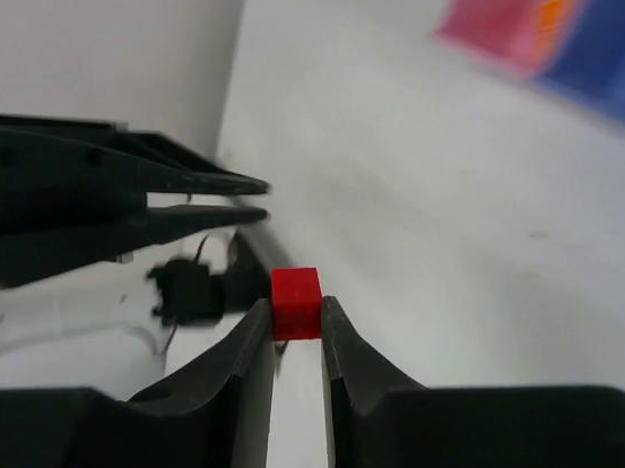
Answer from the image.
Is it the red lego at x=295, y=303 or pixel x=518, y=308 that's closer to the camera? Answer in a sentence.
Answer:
Of the red lego at x=295, y=303 and pixel x=518, y=308, the shallower in depth is the red lego at x=295, y=303.
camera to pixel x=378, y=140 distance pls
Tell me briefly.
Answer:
Pixel x=378, y=140 lies at roughly 40.5cm from the camera.
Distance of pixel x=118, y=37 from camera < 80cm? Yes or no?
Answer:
Yes
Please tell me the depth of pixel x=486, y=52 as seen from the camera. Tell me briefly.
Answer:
The estimated depth of pixel x=486, y=52 from the camera is 30.5cm.
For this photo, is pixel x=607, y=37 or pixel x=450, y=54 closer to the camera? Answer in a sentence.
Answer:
Between pixel x=607, y=37 and pixel x=450, y=54, the one closer to the camera is pixel x=607, y=37.
